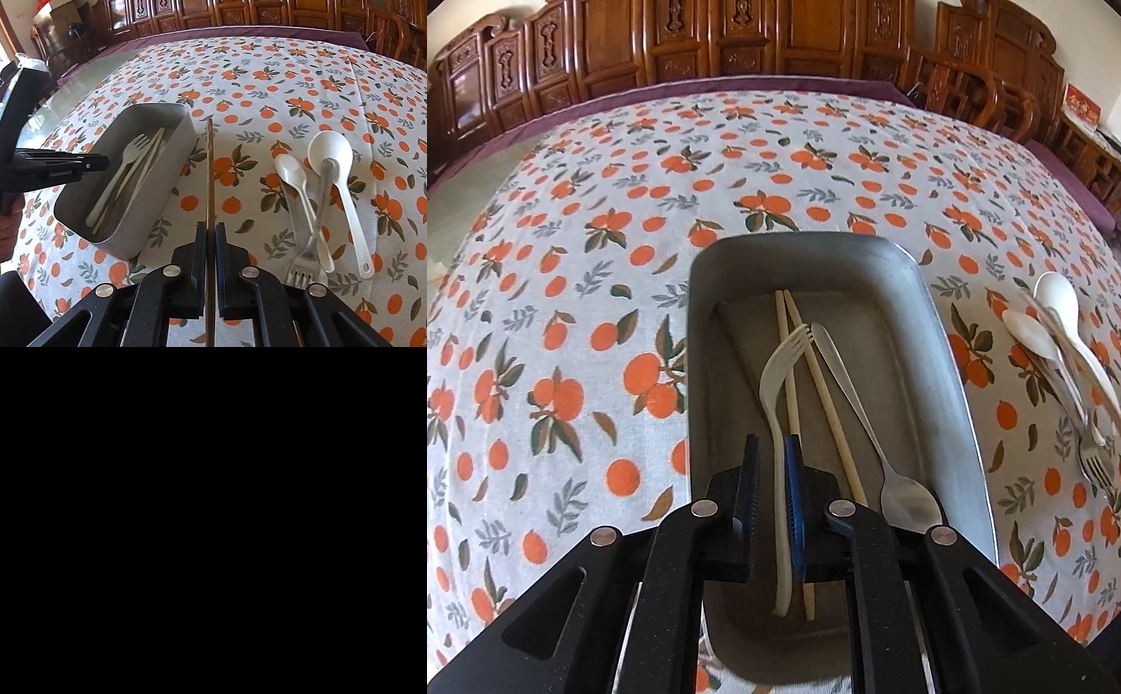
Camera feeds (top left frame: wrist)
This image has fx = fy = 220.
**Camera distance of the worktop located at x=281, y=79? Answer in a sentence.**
From the lens, the worktop located at x=281, y=79 is about 379 millimetres away.

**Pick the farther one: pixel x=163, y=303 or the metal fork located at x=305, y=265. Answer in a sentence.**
Comparing pixel x=163, y=303 with the metal fork located at x=305, y=265, the object at greater depth is the metal fork located at x=305, y=265.

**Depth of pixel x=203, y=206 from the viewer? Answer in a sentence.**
Pixel x=203, y=206 is at a depth of 243 millimetres.

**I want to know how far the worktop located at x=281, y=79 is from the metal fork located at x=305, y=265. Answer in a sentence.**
The 3D distance between the worktop located at x=281, y=79 and the metal fork located at x=305, y=265 comes to 341 millimetres.

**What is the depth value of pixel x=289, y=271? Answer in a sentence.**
In camera coordinates, pixel x=289, y=271 has a depth of 180 millimetres.

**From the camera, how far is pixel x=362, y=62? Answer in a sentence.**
Pixel x=362, y=62 appears at a camera distance of 394 millimetres.

